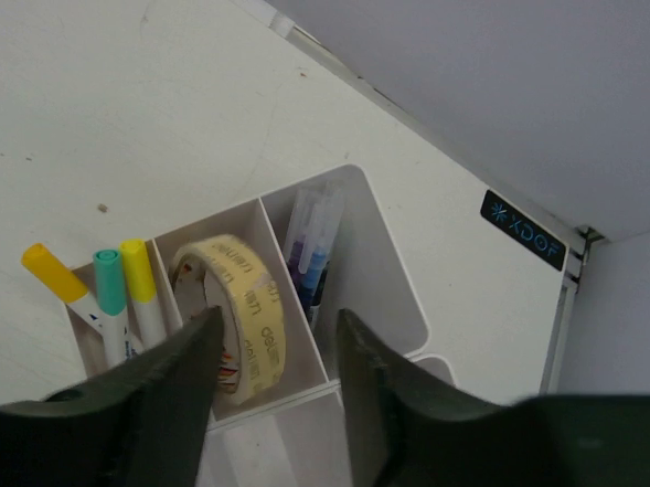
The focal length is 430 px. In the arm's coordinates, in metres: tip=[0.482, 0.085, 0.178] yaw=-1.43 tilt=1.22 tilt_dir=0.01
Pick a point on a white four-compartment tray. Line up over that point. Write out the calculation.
White four-compartment tray: at (273, 472)
Spot straight below the gripper: (260, 330)
Error right in the image ≈ 0.049 m
Error up in the image ≈ -0.069 m
Image right, in the arm's axes = (cos(yaw), sin(yaw)) = (cos(-1.43), sin(-1.43)) = (0.140, -0.990)
Image up, in the arm's axes = (-sin(yaw), cos(yaw)) = (0.990, 0.140)
Move = error right * image right + error up * image up = 0.049 * (0.140, -0.990) + (-0.069) * (0.990, 0.140) = (-0.061, -0.058) m
Goal = tip + move = (0.482, 0.085) + (-0.061, -0.058) = (0.421, 0.027) m
Distance to move = sqrt((-0.061)^2 + (-0.058)^2) = 0.084 m
Lined up before the move (within 0.02 m)? 0.084 >= 0.02, so no
